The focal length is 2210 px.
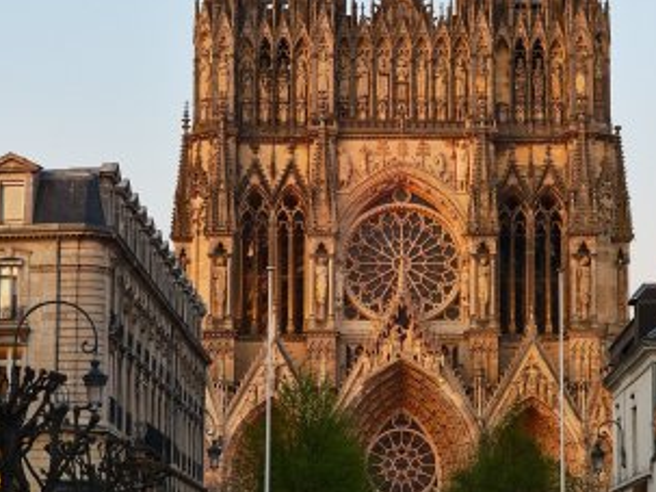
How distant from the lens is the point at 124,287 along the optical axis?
233 ft

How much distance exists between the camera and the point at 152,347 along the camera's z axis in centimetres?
8006

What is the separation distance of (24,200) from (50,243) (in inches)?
73.8

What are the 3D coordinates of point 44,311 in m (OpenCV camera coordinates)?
(-8.60, 1.97, 67.16)

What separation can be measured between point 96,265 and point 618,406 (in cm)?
1621

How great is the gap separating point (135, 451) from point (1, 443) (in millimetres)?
31532

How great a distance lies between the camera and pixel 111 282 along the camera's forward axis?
223 feet

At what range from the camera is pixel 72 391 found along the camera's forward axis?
66.1 meters

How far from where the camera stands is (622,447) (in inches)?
2441

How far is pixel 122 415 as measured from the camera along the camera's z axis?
70.6 meters

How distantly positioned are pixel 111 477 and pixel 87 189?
56.5 ft

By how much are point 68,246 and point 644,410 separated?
64.2 ft

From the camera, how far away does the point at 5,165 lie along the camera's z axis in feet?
224

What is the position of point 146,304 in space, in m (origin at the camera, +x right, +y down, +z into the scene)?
(-6.36, 2.04, 77.36)

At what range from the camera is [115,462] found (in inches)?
2145

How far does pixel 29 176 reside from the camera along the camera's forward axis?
68334 mm

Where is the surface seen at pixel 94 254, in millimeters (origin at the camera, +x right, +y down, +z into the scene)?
(-7075, 261, 66988)
